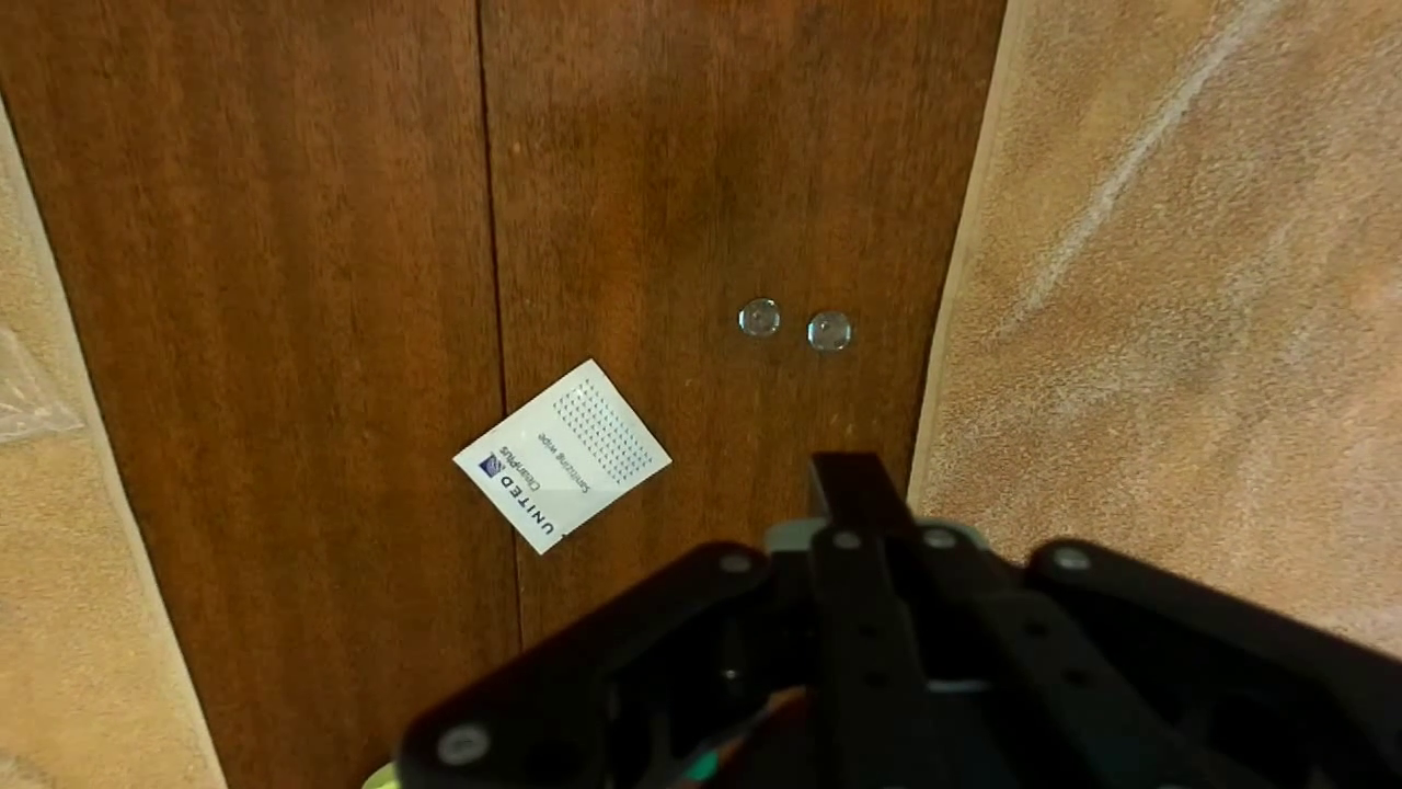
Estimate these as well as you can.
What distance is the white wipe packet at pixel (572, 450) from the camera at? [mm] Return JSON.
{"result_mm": 375}
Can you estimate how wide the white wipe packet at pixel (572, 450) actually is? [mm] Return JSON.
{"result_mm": 79}
